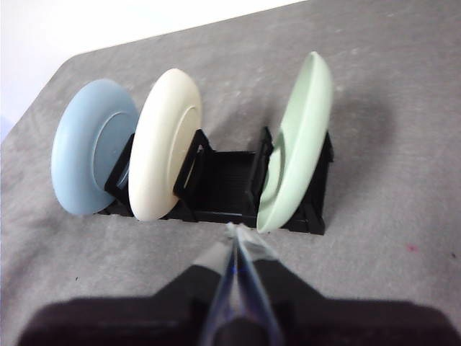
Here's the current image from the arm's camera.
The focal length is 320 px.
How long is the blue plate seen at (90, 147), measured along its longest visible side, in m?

around 0.188 meters

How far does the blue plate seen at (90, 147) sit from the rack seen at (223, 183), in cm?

around 18.7 centimeters

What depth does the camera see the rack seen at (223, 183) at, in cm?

around 48.4 centimeters

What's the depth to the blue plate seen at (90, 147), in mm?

around 412 millimeters

